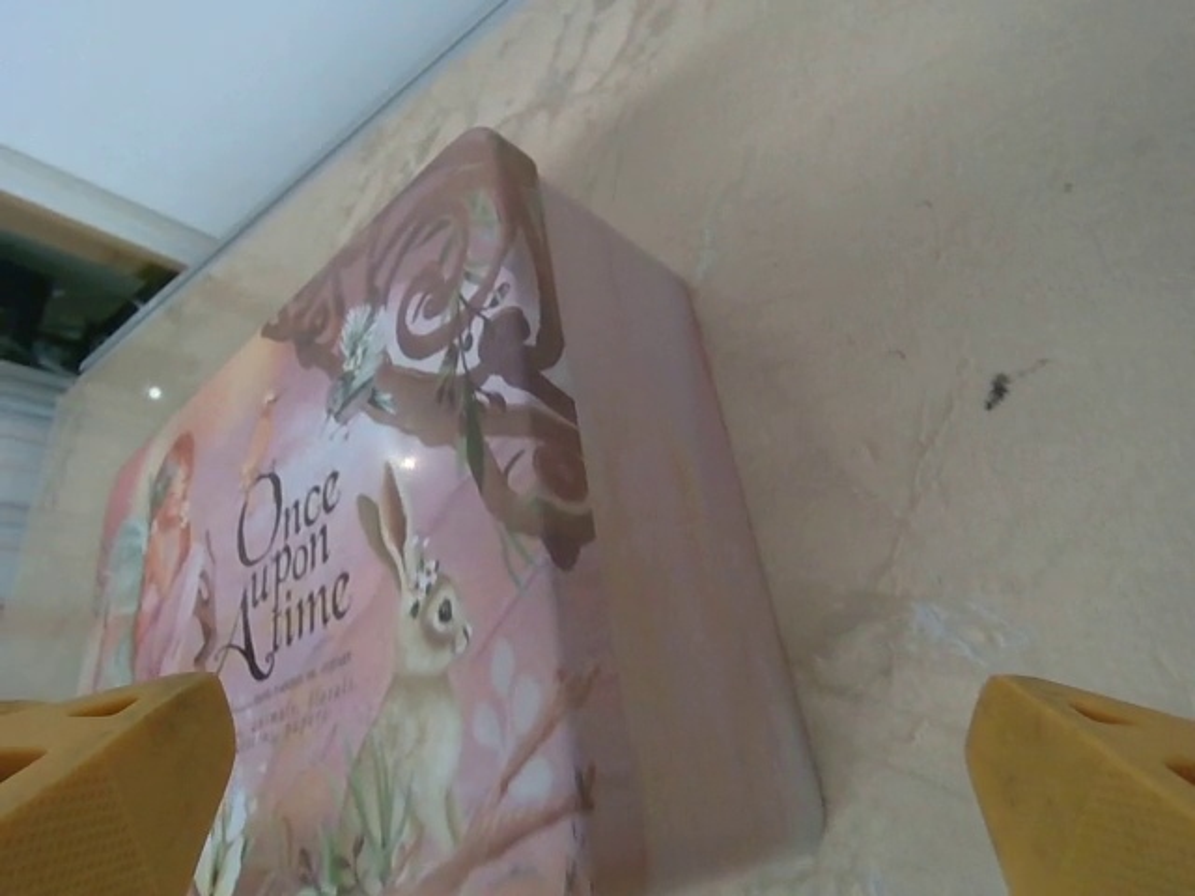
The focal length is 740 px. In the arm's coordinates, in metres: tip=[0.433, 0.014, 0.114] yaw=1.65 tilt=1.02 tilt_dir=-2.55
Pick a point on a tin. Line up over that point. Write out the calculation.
Tin: at (432, 562)
Spot straight below the gripper: (880, 718)
Offset right in the image ≈ -0.056 m
Offset up in the image ≈ 0.029 m
Image right, in the arm's axes = (cos(yaw), sin(yaw)) = (cos(1.65), sin(1.65)) = (-0.079, 0.997)
Image up, in the arm's axes = (-sin(yaw), cos(yaw)) = (-0.997, -0.079)
Move = offset right × image right + offset up × image up = -0.056 × (-0.079, 0.997) + 0.029 × (-0.997, -0.079) = (-0.024, -0.058) m
New position = tip + move = (0.433, 0.014) + (-0.024, -0.058) = (0.409, -0.044) m
Length of the move = √((-0.024)² + (-0.058)²) = 0.063 m
Lined up before moving (within 0.02 m)? 0.063 ≥ 0.02, so no
